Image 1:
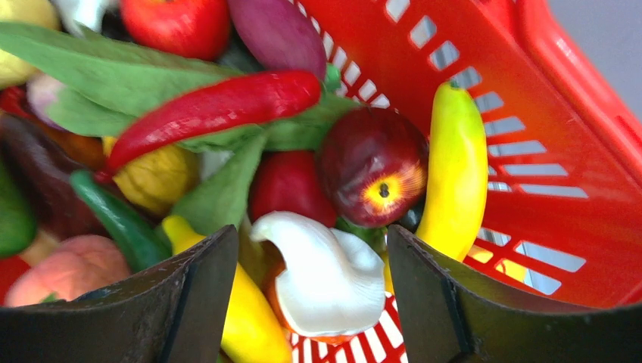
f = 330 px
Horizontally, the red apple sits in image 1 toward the left.
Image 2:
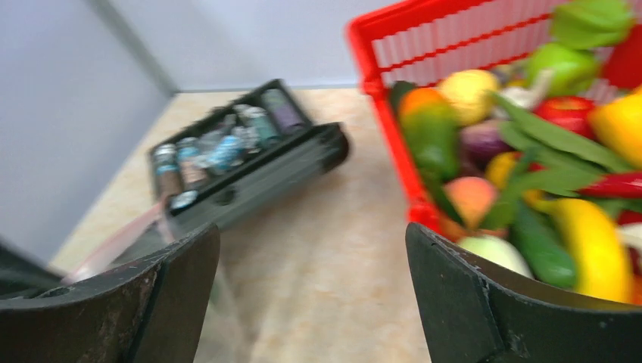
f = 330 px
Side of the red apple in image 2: right.
